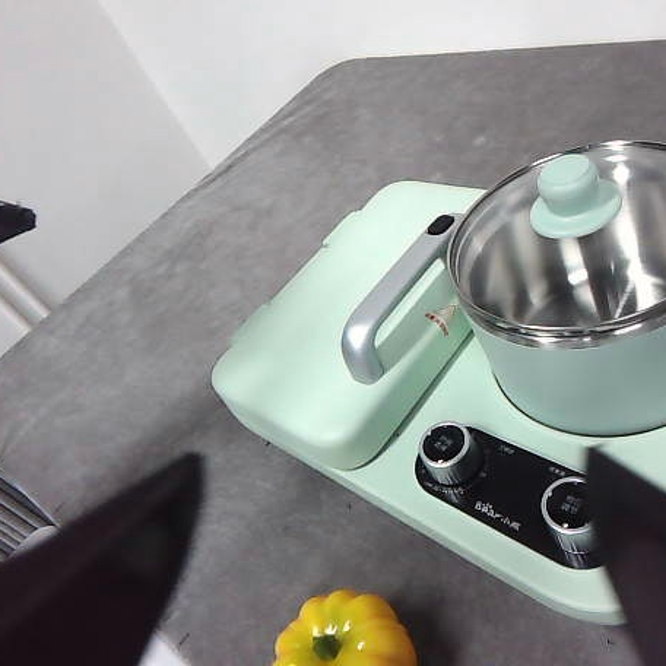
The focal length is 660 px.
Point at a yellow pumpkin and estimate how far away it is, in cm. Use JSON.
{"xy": [343, 628], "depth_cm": 36.7}
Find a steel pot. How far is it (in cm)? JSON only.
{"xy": [558, 231], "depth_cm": 36.5}
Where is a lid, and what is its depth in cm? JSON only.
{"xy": [601, 241], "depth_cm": 36.0}
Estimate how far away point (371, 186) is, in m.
0.789
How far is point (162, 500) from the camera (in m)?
0.103
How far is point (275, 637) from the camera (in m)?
0.435
